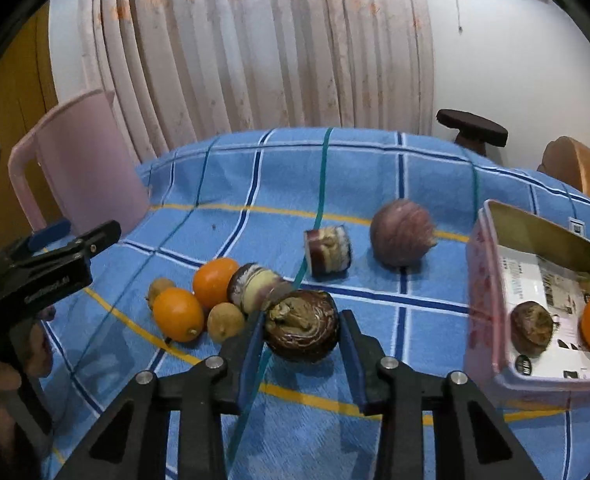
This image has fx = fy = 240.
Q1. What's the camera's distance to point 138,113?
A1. It's about 61.7 cm away.

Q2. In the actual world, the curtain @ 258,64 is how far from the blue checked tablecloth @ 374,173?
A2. That's roughly 100.2 cm.

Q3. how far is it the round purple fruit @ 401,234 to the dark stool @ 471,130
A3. About 180.0 cm.

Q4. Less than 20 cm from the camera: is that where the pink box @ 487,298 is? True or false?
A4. True

